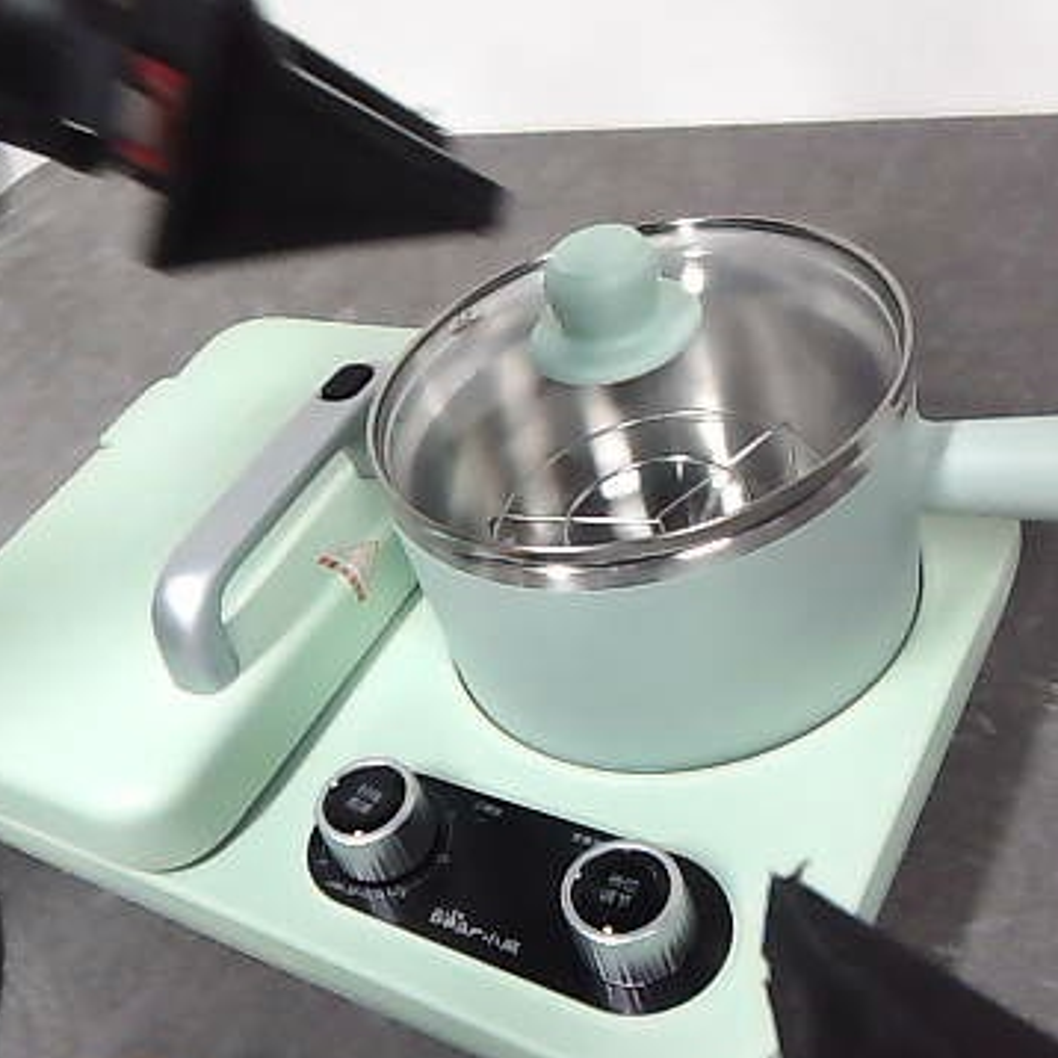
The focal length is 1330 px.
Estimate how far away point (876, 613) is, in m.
0.38
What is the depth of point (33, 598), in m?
0.50
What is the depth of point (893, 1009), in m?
0.10
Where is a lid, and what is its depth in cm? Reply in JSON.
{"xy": [630, 403], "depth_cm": 38.1}
